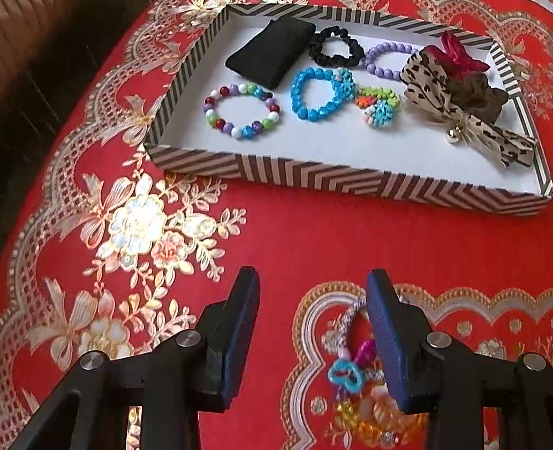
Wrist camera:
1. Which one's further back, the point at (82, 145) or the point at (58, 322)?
It would be the point at (82, 145).
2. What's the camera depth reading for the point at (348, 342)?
About 199 mm from the camera.
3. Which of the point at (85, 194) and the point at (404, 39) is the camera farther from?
the point at (404, 39)
